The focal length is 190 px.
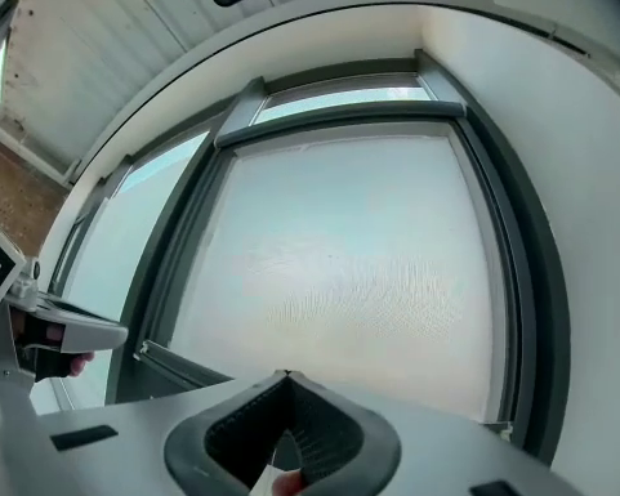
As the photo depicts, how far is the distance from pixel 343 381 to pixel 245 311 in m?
0.233

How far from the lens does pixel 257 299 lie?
1.229ft

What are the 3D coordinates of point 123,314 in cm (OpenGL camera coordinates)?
(-51.1, -17.0, -37.0)

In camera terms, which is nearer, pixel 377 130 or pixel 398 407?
pixel 398 407

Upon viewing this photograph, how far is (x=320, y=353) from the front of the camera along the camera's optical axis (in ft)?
0.998

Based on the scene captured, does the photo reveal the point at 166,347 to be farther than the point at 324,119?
No

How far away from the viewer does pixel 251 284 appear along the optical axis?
0.391 m

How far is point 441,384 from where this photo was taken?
0.235 m

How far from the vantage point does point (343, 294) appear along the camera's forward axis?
33.5 cm

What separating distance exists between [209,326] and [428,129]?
73.8cm

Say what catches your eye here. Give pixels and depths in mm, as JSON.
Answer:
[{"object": "screen", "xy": [361, 269], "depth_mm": 344}]

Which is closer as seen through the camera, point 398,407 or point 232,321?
point 398,407

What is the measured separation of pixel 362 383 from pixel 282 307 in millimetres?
195

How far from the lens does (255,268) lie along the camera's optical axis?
0.403 m

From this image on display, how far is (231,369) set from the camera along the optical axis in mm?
325

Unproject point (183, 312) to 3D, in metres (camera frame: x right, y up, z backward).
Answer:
(-0.319, -0.158, -0.410)

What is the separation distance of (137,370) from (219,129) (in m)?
0.850

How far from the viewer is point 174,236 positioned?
48.6cm
